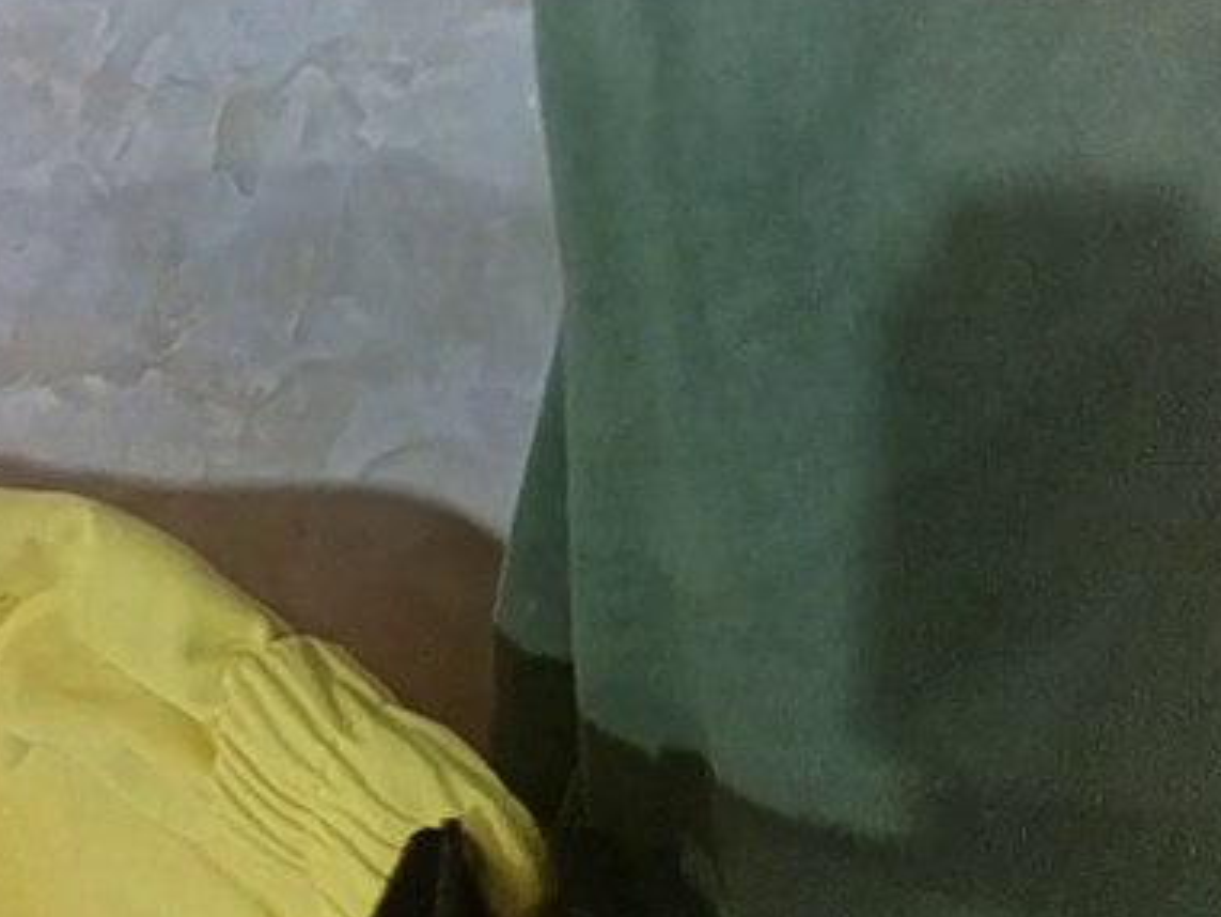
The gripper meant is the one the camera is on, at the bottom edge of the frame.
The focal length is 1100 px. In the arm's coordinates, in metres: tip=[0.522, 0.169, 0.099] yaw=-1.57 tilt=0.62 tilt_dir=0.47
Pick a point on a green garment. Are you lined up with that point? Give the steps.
Green garment: pixel (1007, 610)
Spot straight below the gripper: (512, 869)
Gap right in the image ~ 0.048 m
Gap up in the image ~ 0.021 m
Image right, in the arm's axes = (cos(yaw), sin(yaw)) = (cos(-1.57), sin(-1.57)) = (0.001, -1.000)
Image up, in the arm's axes = (-sin(yaw), cos(yaw)) = (1.000, 0.001)
Move = gap right * image right + gap up * image up = 0.048 * (0.001, -1.000) + 0.021 * (1.000, 0.001) = (0.021, -0.048) m
Goal = tip + move = (0.522, 0.169) + (0.021, -0.048) = (0.543, 0.121) m
Distance to move = sqrt(0.021**2 + (-0.048)**2) = 0.052 m
Lined up (within 0.02 m)? 0.052 >= 0.02, so no
